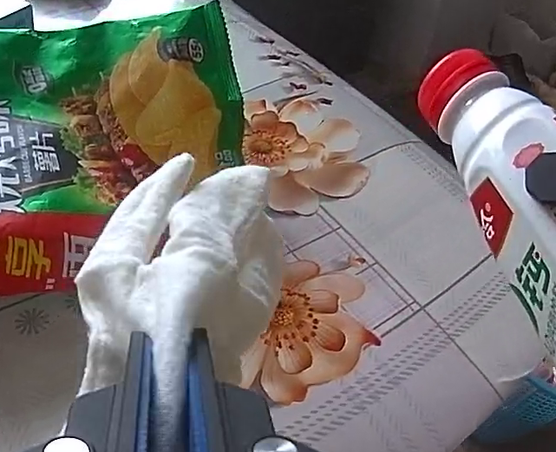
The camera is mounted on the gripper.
Question: How far does the camera sit from point (295,270)? No need to be exact.
Answer: 10 inches

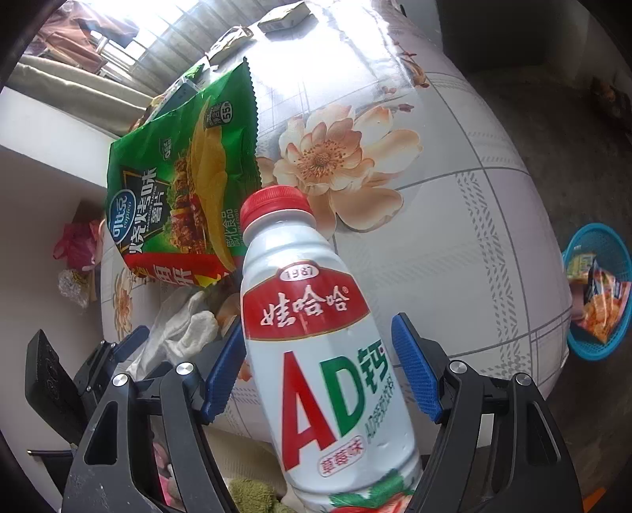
Question: How far does the camera sit from point (433,273)? No need to be exact.
Answer: 5 inches

